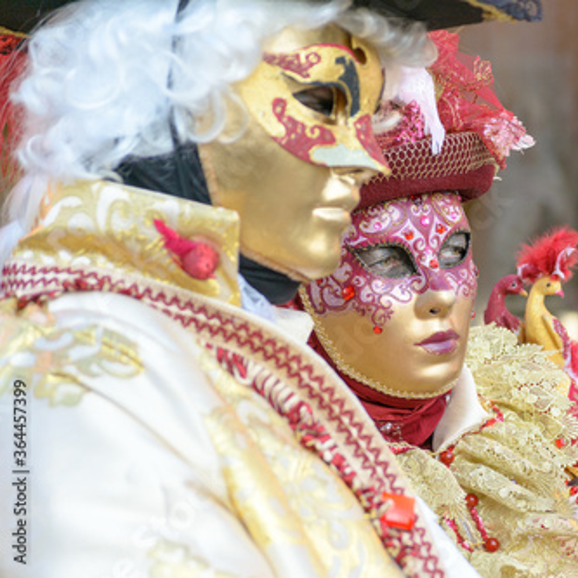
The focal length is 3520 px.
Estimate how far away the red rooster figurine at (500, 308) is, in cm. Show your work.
Edges: (513, 274), (513, 332)
Actual span ≈ 5.7 cm
Apparent span = 332 - 274 = 58 px
Depth = focal length · actual span / apparent span = 3520 · 5.7 / 58 = 345.9 cm
